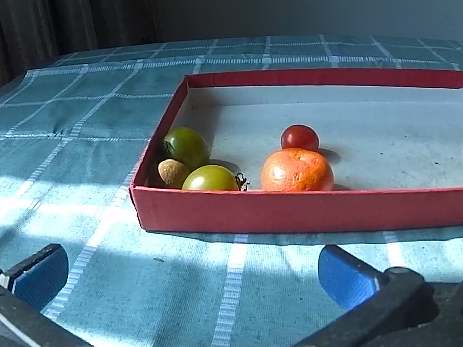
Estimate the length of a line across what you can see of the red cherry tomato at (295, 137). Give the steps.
Actual size ≈ 2.7 cm
Opposite edges: (281, 136), (318, 139)
Apparent size = sqrt((318 - 281)^2 + (139 - 136)^2) = 37 px
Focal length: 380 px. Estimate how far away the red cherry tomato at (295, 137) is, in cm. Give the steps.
Depth = focal length * actual size / apparent size = 380 * 2.7 / 37 = 27.7 cm
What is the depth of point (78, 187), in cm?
27.9
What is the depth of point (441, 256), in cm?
17.4
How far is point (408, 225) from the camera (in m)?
0.193
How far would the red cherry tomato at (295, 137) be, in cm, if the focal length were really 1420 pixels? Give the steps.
Depth = focal length * actual size / apparent size = 1420 * 2.7 / 37 = 103.6 cm
